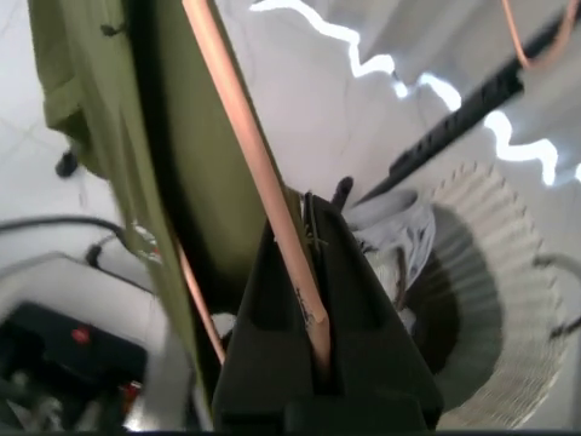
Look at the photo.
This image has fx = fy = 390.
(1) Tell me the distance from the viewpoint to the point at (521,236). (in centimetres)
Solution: 79.3 centimetres
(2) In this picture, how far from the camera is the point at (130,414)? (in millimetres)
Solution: 738 millimetres
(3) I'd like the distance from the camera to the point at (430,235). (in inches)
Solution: 25.7 inches
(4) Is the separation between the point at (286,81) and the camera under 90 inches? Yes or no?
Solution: yes
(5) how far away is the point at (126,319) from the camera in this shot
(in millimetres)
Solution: 746 millimetres
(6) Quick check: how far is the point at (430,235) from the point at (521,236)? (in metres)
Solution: 0.265 metres
